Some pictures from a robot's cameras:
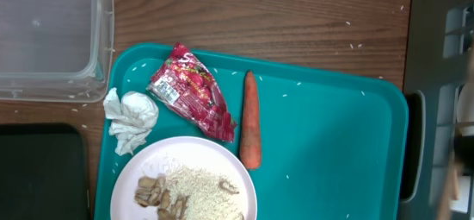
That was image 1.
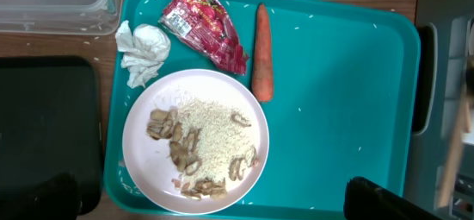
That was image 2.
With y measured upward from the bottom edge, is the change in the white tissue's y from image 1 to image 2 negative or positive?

Positive

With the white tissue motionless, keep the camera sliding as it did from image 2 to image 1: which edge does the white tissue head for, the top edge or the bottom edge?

The bottom edge

